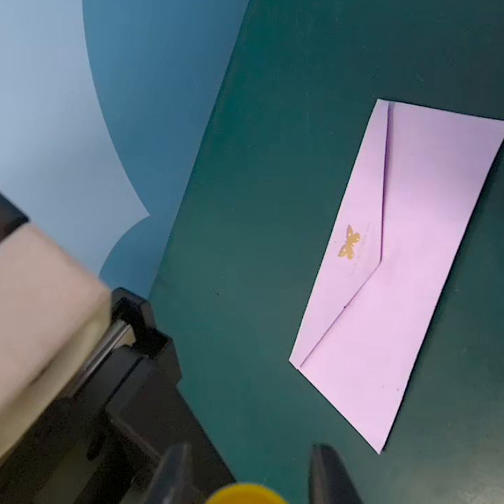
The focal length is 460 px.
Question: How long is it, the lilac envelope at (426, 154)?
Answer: around 0.220 m

